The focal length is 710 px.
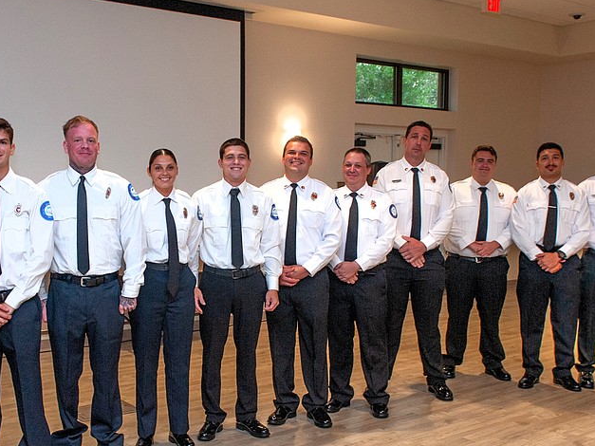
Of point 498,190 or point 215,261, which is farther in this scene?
point 498,190

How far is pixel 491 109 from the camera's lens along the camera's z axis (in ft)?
36.7

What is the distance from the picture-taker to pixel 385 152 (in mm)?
10086

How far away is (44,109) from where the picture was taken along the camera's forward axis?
6534mm

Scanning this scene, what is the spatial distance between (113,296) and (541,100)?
9931 mm

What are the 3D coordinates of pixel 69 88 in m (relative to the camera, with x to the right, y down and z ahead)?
(-2.16, -1.28, 6.68)

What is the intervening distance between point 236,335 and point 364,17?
5412 millimetres

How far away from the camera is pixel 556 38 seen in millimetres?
11001

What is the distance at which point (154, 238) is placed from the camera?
13.0 ft

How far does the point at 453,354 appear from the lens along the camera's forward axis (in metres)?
5.80

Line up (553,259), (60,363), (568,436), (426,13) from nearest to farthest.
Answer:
1. (60,363)
2. (568,436)
3. (553,259)
4. (426,13)

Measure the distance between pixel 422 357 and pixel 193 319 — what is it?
6.45ft

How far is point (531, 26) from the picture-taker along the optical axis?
1061cm

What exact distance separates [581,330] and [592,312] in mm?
160

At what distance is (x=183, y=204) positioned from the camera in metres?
4.06

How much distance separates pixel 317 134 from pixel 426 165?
3.84m

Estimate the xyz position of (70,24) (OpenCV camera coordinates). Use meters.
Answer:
(-2.14, -1.87, 6.65)

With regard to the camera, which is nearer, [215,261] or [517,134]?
[215,261]

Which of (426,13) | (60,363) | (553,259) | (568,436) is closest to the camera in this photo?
(60,363)

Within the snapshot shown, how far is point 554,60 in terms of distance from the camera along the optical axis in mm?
11404

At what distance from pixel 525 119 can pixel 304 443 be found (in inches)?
347

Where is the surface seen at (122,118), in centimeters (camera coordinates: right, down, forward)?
(-175, -105, 706)

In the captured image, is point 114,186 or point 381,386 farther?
point 381,386
